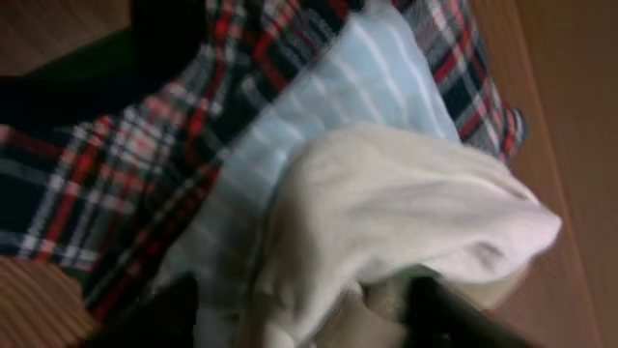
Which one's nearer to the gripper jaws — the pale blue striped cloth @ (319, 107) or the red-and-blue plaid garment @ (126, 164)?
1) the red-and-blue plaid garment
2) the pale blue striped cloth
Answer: 2
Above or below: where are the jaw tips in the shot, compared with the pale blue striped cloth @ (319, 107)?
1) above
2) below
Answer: 2
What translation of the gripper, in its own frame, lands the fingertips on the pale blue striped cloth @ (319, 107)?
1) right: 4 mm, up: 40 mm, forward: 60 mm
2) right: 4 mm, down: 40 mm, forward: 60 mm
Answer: 1
